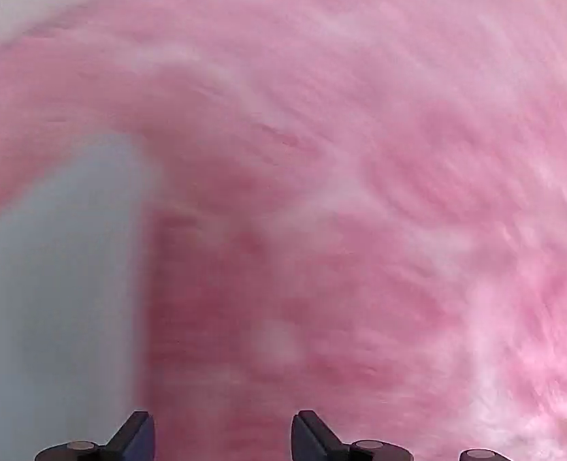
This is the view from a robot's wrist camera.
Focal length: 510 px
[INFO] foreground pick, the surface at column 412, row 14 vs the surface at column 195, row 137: surface at column 195, row 137
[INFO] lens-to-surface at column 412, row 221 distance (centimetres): 29.1
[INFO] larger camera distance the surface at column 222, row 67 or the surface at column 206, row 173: surface at column 222, row 67
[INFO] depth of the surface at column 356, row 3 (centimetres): 47.5
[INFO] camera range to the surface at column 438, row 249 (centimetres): 27.4
